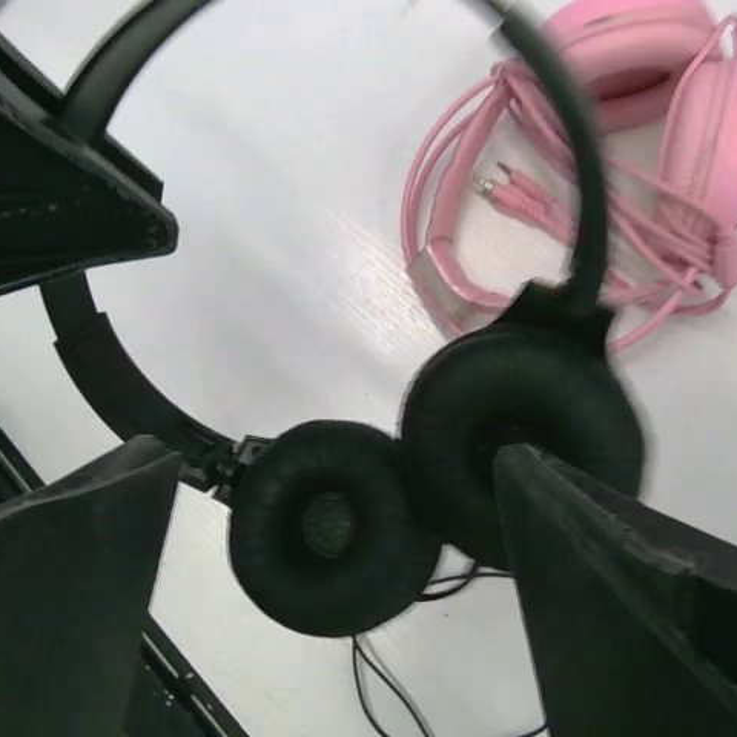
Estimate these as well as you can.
Which direction, right or left, should a viewer glance to move from the black headphones at (347, 498) over to the pink headset at (654, 68) in this picture?
Answer:
right
Using pixel coordinates with the origin at the top-left corner, does the pink headset at (654, 68) have a larger x value than the padded ear cup at (333, 553)?
Answer:
yes
With one ping from a sonar on the camera, would it pick up the echo off the pink headset at (654, 68) before the one off the padded ear cup at (333, 553)?
Answer:
no
Leaving out the nearer of the padded ear cup at (333, 553) and the pink headset at (654, 68) to the camera, is the pink headset at (654, 68) the one left?
Answer:
yes
